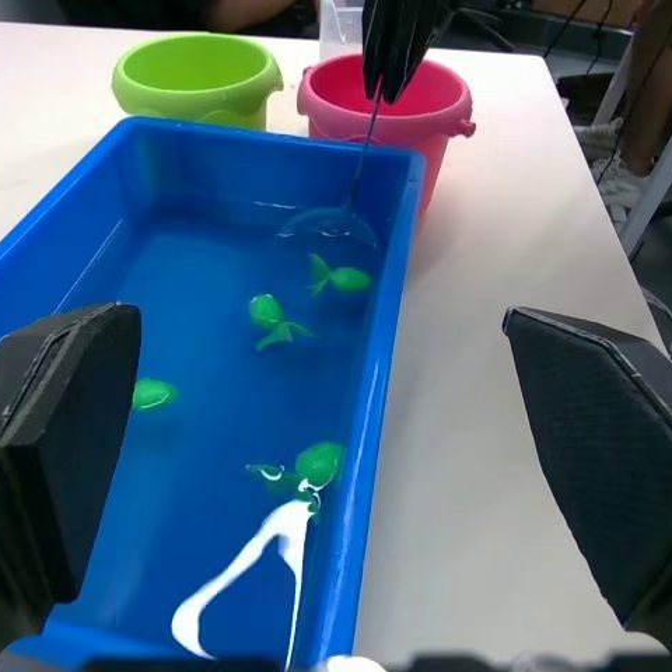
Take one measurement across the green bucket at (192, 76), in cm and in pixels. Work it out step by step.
Real size ≈ 11.3 cm
Endpoints: (115, 68), (282, 86)
Apparent size = √((282 − 115)² + (86 − 68)²) = 168 px
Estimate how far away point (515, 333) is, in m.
0.097
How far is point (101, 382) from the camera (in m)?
0.076
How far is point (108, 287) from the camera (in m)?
0.321
